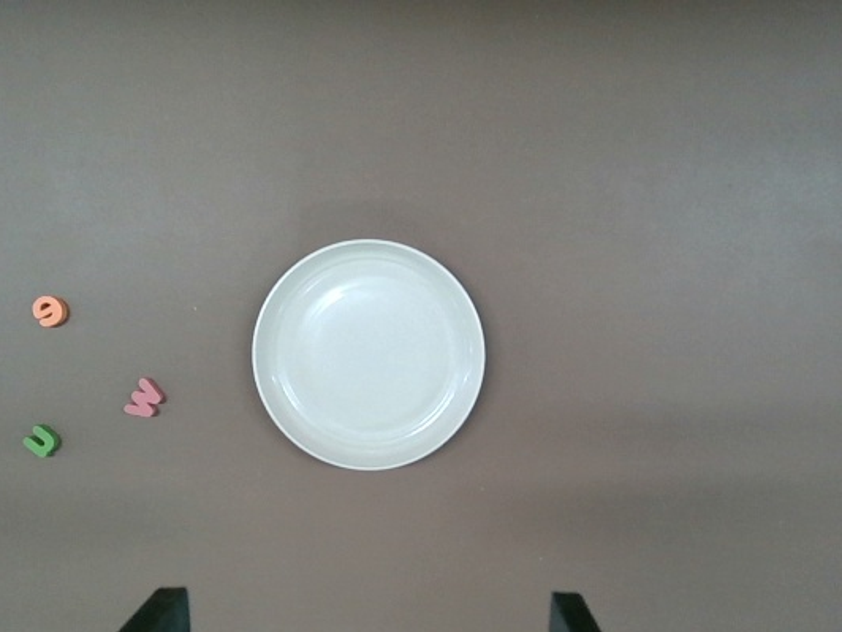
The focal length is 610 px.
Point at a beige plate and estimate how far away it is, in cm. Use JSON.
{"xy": [369, 354], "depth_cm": 54.3}
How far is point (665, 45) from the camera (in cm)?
51.2
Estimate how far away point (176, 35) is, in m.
0.51
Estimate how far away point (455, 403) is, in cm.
53.7
